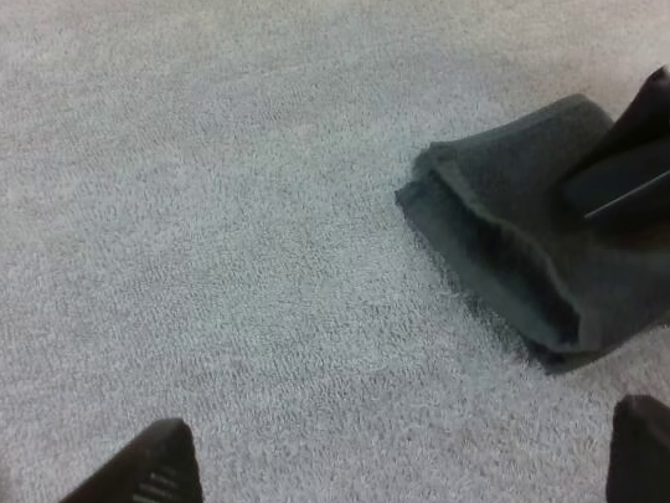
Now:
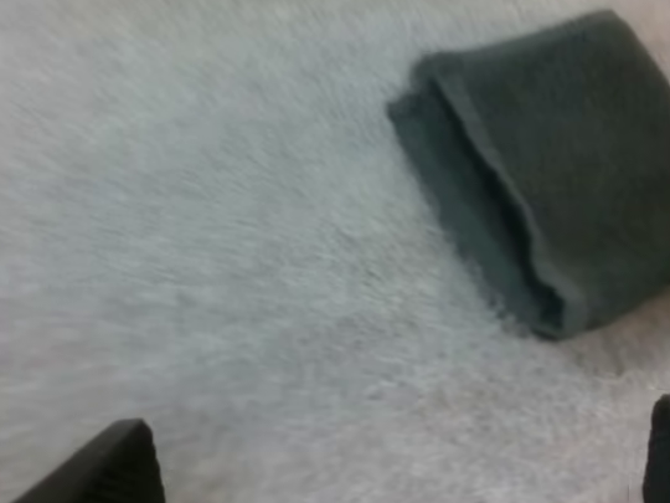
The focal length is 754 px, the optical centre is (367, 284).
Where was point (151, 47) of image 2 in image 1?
[199, 169]
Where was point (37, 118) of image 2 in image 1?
[112, 233]
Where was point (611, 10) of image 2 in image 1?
[581, 95]
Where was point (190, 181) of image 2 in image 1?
[237, 271]
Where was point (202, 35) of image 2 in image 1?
[239, 155]
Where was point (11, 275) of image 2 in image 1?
[98, 358]
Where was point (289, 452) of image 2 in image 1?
[338, 489]
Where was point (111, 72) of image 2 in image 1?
[168, 191]
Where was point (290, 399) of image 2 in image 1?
[336, 443]
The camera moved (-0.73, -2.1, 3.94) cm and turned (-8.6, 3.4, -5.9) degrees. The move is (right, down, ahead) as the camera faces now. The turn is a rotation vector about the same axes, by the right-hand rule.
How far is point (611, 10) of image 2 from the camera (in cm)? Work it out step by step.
Match in image 1: (581, 95)
Lens distortion: small
Without the rotation = (581, 95) rotated by (8.6, -3.4, 5.9) degrees = (567, -5)
Parallax in x = 567 - 611 = -44 px
Pixels from centre = 567 - 367 = 200 px
Depth = (focal length × move right - pixels from centre × move ahead) / parallax = (754 × (-0.73) - 200 × 3.94) / (-44) = (-550.42 - 788) / (-44) = -1338.42 / (-44) = 30.4 cm
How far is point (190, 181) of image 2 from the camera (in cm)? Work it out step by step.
Match in image 1: (237, 271)
Lens distortion: small
Without the rotation = (237, 271) rotated by (8.6, -3.4, 5.9) degrees = (196, 140)
Parallax in y = 140 - 181 = -41 px
Pixels from centre = 140 - 284 = -144 px
Depth = (focal length × move down - pixels from centre × move ahead) / parallax = (754 × (-2.1) - (-144) × 3.94) / (-41) = (-1583.4 - (-567.36)) / (-41) = -1016.04 / (-41) = 24.8 cm
